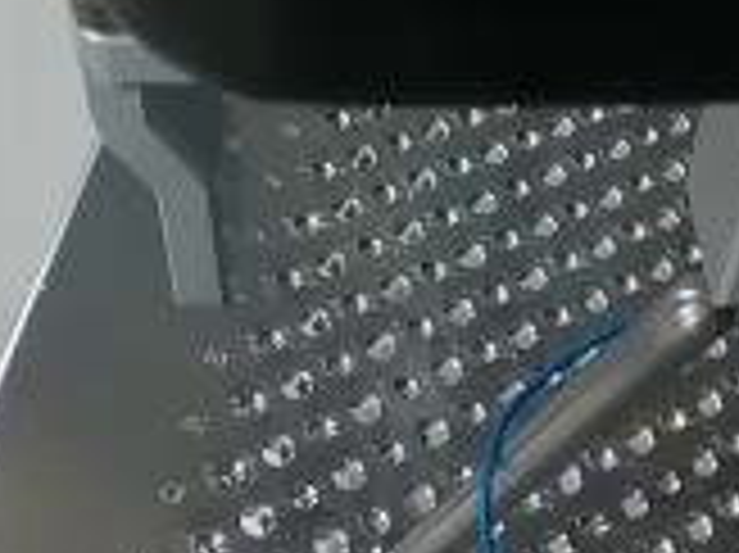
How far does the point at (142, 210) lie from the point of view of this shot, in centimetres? 38.2
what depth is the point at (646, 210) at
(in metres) 0.438
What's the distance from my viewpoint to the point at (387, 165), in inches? 16.3
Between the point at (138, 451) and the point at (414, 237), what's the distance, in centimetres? 10.8
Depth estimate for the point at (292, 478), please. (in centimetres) 36.0
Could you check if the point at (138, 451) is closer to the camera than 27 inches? yes
